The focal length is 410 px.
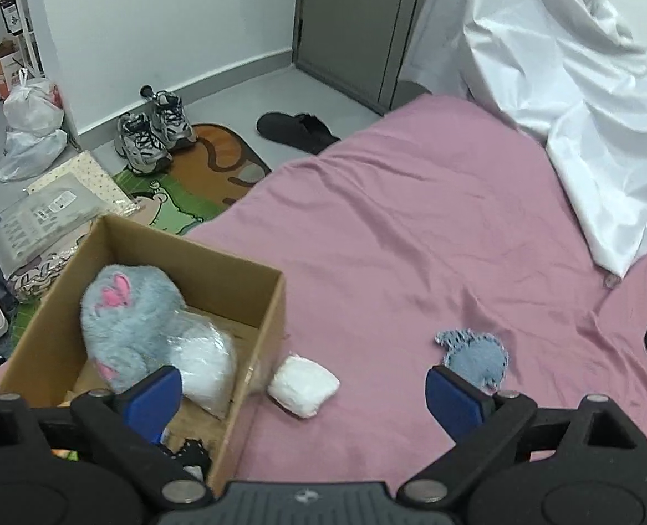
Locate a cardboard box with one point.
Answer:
(254, 324)

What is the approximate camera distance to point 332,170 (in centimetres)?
45.7

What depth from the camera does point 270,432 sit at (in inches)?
11.51

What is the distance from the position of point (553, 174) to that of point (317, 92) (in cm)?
109.0

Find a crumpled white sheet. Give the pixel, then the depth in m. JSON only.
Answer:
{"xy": [565, 86], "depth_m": 0.585}

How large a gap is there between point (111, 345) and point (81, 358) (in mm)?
72

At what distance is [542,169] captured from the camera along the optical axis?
0.514 m

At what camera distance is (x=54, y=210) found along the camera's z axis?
34.25 inches

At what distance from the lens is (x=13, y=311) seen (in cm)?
74.2

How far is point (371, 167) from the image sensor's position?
478 mm

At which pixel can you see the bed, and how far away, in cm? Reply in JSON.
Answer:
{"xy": [421, 246], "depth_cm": 39.4}

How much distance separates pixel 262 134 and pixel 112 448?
122.9 centimetres

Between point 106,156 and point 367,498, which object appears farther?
point 106,156

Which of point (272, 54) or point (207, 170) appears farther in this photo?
point (272, 54)

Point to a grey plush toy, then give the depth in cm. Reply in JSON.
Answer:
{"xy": [127, 324], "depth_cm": 25.6}

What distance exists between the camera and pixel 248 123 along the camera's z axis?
1255 millimetres

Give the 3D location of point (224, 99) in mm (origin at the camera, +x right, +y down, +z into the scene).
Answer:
(-339, -572, 1334)

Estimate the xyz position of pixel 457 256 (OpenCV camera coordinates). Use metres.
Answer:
(0.137, -0.007, 0.407)

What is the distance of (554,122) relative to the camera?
1.803ft

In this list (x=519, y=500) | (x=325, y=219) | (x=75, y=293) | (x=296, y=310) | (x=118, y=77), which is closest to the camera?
(x=519, y=500)

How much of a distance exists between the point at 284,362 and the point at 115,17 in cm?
110.8
